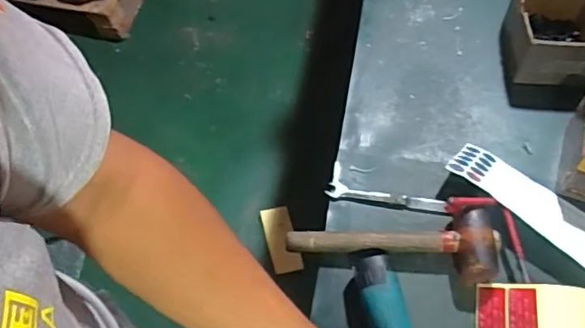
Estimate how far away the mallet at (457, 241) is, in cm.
73.0
